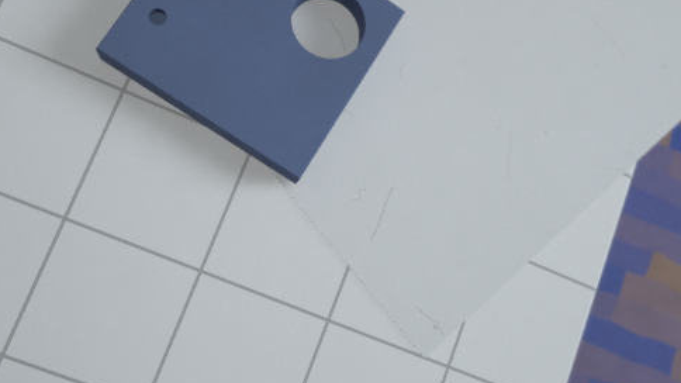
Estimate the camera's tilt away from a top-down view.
13 degrees
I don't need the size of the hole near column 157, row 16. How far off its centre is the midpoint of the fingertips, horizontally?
12.9 cm
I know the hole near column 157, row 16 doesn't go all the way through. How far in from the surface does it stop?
0.3 cm
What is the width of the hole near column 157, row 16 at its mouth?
0.5 cm
